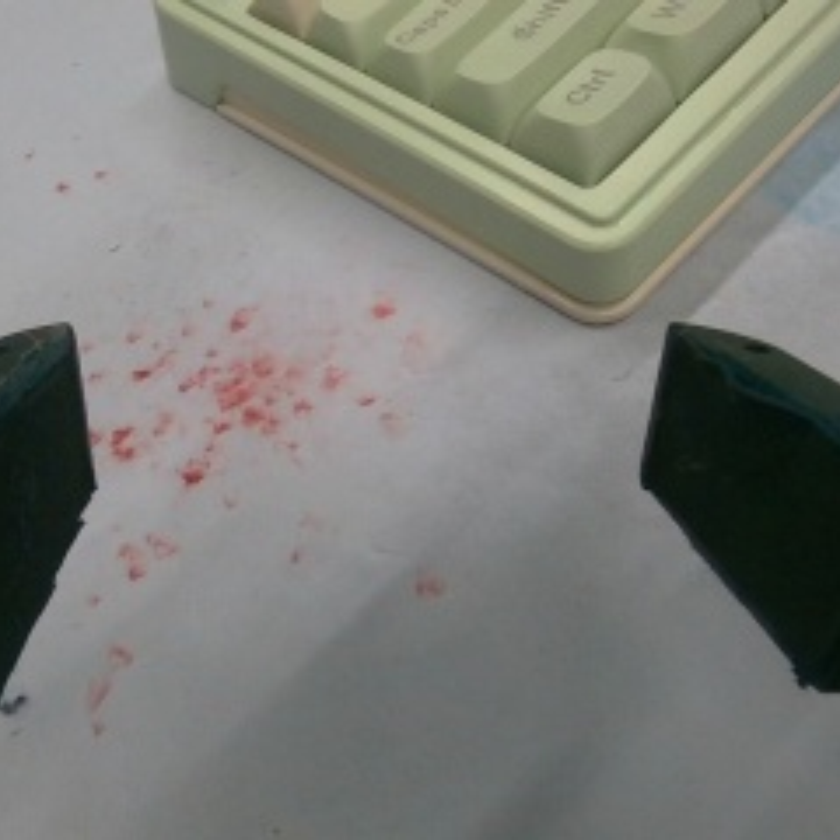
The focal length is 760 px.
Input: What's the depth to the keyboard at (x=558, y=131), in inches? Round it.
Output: Estimated at 5 in.
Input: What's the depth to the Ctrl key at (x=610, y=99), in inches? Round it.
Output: Estimated at 5 in.
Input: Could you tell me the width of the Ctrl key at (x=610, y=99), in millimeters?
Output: I'd estimate 23 mm.
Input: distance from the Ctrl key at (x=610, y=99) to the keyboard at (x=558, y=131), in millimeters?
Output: Approximately 10 mm.
